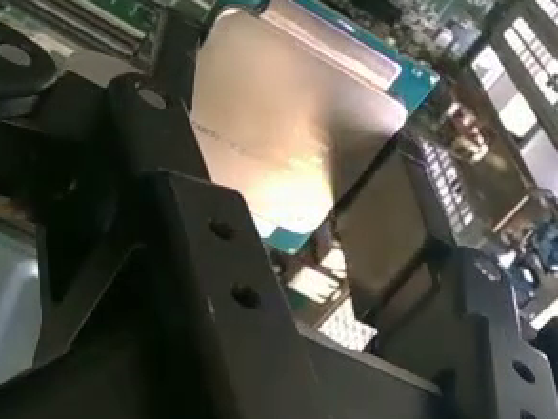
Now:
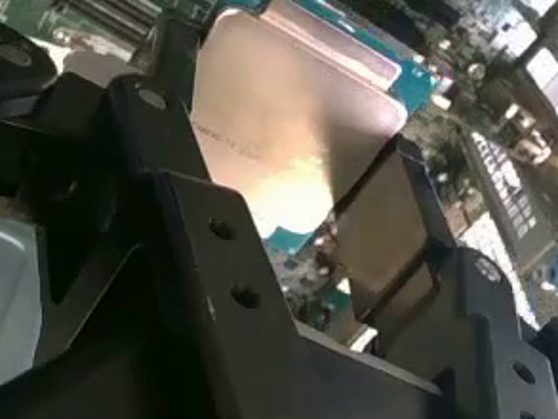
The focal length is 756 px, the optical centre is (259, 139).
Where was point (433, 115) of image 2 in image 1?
hidden
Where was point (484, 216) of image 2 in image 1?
hidden
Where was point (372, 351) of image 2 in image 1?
on the gripper
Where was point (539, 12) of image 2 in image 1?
[484, 9]
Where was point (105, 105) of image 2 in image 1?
on the gripper
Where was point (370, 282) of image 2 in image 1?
on the gripper
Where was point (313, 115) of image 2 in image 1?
moved
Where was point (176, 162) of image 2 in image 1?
on the gripper
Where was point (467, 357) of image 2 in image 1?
on the gripper
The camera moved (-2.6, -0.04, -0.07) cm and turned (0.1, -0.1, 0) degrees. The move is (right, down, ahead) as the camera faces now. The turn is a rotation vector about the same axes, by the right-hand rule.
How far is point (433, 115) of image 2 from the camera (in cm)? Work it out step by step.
Match in image 1: hidden, so can't triangulate
Depth by eye ≈ 38.1 cm
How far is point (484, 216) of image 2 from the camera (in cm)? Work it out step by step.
Match in image 1: hidden, so can't triangulate
Depth by eye ≈ 36.5 cm
